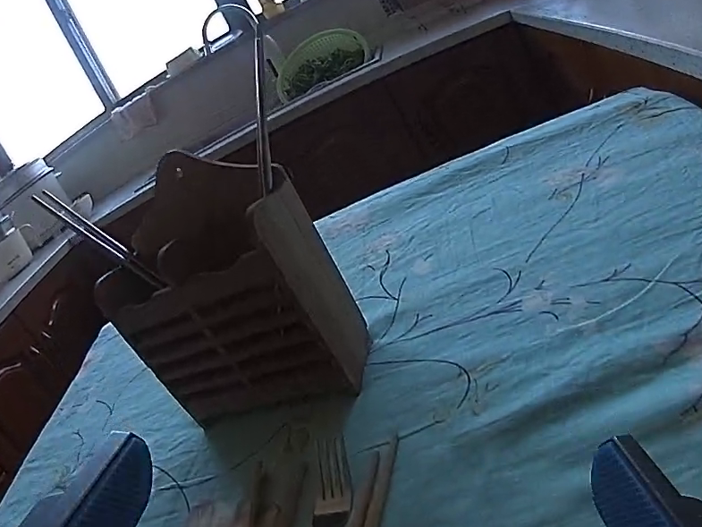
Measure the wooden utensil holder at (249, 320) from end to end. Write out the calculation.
Actual size ≈ 17.7 cm
Edge pixels: (156, 173), (281, 404)
Size in pixels = √((281 - 156)² + (404 - 173)²) = 263 px
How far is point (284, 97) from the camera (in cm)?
148.4
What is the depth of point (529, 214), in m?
0.42
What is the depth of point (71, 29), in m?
1.89
